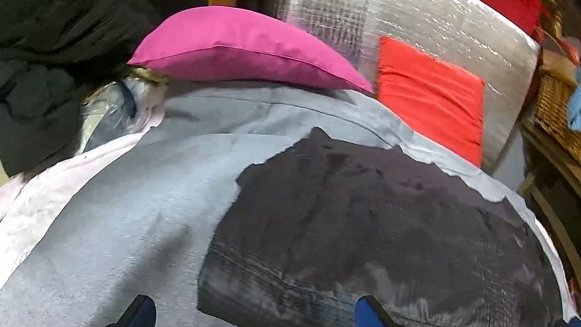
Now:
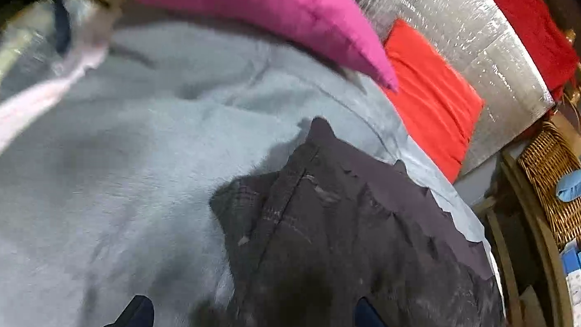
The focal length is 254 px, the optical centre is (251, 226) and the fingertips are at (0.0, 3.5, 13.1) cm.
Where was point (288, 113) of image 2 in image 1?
[293, 131]
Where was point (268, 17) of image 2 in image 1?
[257, 70]
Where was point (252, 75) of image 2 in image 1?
[263, 112]
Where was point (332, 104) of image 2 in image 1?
[326, 118]
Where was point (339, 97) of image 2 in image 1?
[330, 111]
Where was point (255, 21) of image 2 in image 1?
[251, 75]
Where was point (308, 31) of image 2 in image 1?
[286, 71]
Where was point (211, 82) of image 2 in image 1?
[237, 123]
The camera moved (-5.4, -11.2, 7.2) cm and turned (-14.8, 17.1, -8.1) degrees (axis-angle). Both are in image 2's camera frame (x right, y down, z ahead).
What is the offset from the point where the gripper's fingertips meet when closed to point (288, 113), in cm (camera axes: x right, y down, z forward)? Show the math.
In image 1: (293, 131)
Lens distortion: small
Without the rotation = (293, 131) rotated by (14.8, -17.1, 8.1) degrees = (237, 51)
Disparity in y = 51 - 113 = -62 px
Pixels from centre = 51 - 226 = -175 px
Depth = (focal length × move down - pixels from centre × move ahead) / disparity = (254 × (-11.2) - (-175) × 7.2) / (-62) = (-2844.8 - (-1260)) / (-62) = -1584.8 / (-62) = 25.6 cm
Right of the camera ≈ 4.0 cm
Down from the camera ≈ -12.3 cm
Offset = (right, down, depth) - fingertips = (4.0, -12.3, 25.6) - (0.0, 3.5, 13.1) = (4.0, -15.8, 12.5) cm
If I closed now, would that point be between the fingertips? no
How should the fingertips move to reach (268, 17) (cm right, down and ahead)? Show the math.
In image 1: (257, 70)
Lens distortion: too large to triangulate
Depth by eye ≈ 17.3 cm
Right of the camera ≈ 1.5 cm
Down from the camera ≈ -19.2 cm
Offset = (right, down, depth) - fingertips = (1.5, -19.2, 17.3) - (0.0, 3.5, 13.1) = (1.5, -22.7, 4.2) cm
If I closed now, would that point be between the fingertips? no
